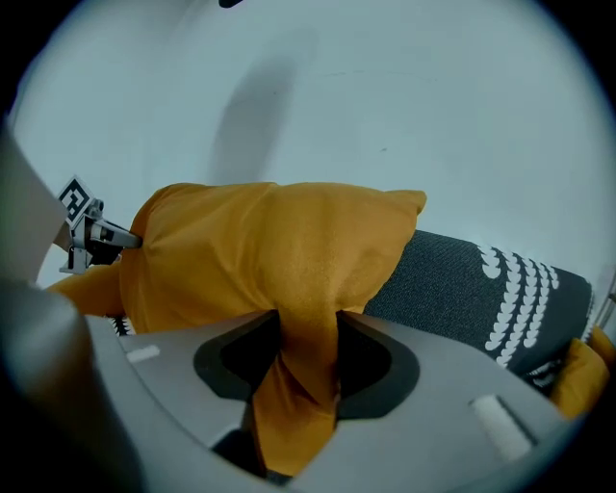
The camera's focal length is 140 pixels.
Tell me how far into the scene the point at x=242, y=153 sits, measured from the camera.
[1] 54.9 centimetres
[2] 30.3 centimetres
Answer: 2
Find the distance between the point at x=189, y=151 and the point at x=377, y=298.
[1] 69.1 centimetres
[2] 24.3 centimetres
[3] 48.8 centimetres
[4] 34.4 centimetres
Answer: 1
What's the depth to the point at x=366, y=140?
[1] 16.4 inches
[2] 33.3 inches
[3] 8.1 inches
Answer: 3
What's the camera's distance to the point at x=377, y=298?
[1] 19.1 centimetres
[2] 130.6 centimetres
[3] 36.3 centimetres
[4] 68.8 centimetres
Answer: 1
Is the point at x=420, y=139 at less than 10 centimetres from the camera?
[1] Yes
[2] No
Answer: 2
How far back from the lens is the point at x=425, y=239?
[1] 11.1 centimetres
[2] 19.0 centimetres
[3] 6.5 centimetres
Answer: 2
